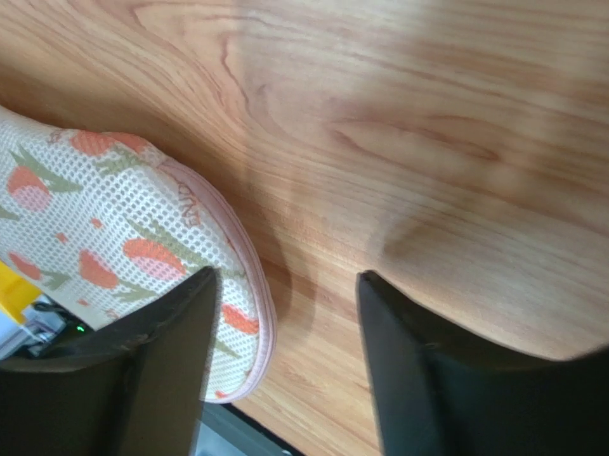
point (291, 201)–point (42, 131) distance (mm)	117
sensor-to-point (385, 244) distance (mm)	148
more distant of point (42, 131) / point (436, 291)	point (42, 131)
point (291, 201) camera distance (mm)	161
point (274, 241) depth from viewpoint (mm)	185
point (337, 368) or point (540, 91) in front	point (540, 91)
